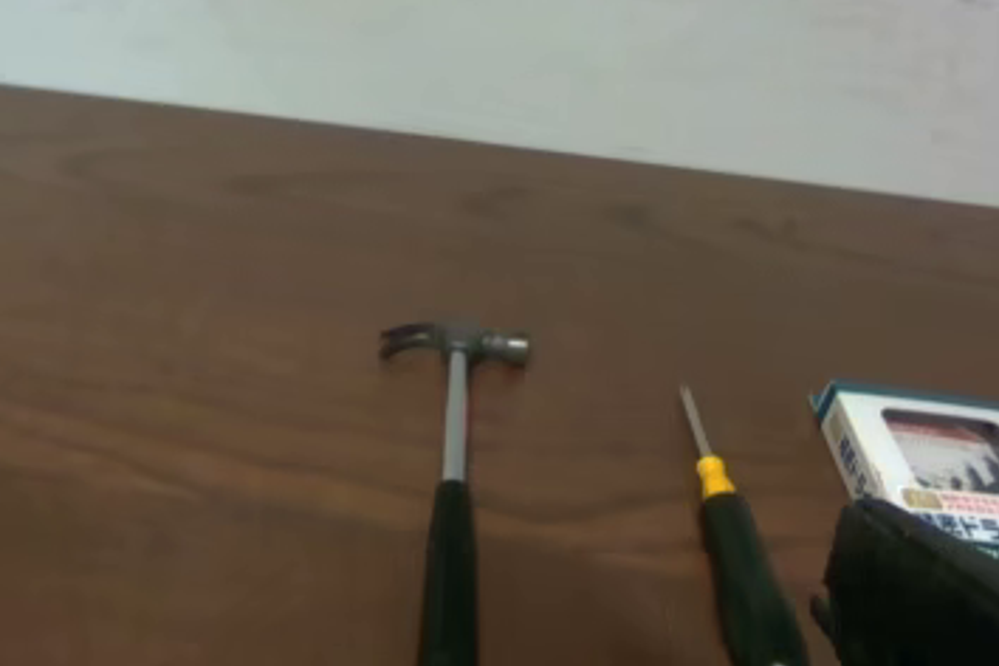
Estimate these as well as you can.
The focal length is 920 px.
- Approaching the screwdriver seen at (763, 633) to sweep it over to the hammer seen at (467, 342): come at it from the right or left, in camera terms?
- right
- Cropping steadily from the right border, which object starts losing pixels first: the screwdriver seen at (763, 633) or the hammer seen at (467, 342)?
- the screwdriver
